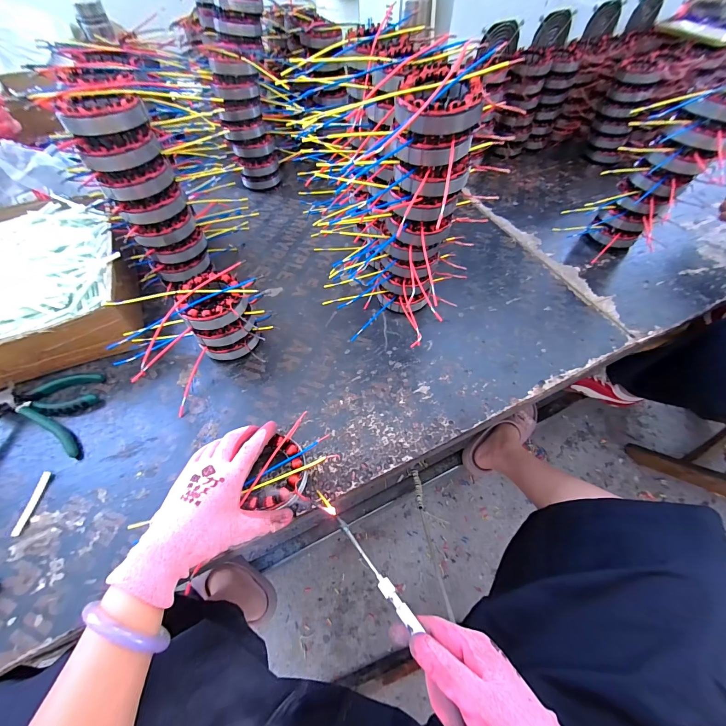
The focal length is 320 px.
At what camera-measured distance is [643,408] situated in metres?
1.01

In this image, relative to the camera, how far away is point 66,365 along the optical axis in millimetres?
457

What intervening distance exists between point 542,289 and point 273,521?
54.6 centimetres

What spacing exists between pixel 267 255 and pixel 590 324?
57.7cm

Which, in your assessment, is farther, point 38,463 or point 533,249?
point 533,249

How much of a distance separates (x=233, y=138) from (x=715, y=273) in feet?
3.12

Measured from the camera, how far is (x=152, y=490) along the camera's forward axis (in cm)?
37.6

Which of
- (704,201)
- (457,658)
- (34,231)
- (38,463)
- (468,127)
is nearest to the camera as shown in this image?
(457,658)

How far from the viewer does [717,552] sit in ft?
1.17

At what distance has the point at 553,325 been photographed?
0.51m

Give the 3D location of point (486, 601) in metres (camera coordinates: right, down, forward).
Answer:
(0.171, 0.329, 0.441)

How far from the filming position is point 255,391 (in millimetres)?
450

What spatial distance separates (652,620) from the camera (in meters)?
0.33

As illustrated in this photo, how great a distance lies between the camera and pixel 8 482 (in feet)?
1.24

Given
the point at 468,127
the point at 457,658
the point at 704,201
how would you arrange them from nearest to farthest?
the point at 457,658 < the point at 468,127 < the point at 704,201

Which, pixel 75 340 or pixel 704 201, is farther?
pixel 704 201

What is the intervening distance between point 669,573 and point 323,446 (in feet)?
1.33

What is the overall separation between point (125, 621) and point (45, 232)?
1.940ft

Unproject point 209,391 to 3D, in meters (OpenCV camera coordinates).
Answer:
(-0.215, 0.040, 0.448)

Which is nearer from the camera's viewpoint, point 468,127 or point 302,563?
point 468,127

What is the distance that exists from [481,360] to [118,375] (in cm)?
53.1

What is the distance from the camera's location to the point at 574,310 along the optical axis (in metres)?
0.53

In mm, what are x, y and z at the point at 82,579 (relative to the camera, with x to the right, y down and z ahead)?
(-287, 222, 327)
